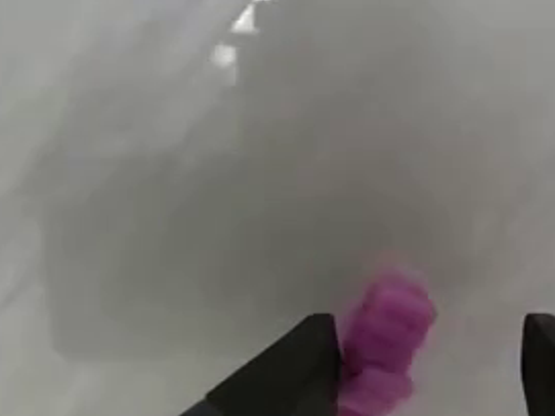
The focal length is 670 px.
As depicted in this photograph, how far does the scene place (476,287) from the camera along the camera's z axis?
0.120 m

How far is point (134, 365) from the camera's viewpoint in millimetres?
123

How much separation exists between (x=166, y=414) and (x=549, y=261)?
0.077 metres

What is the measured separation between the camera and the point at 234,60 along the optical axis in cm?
11.6

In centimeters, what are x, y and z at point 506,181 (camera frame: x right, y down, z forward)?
(4.2, -0.5, 11.7)

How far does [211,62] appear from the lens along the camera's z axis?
0.381ft

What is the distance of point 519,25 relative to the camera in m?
0.114

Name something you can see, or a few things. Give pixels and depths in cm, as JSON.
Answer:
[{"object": "small pink trinket", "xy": [381, 349], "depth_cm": 10.6}]

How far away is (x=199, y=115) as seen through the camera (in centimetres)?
11.7

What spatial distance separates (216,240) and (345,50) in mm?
40

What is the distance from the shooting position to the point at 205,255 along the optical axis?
0.120m

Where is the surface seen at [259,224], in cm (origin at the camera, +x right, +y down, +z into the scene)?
(-0.3, 0.3, 11.9)

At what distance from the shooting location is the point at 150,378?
12.3cm

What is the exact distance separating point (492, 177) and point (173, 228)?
5.8cm

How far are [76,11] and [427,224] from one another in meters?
0.070
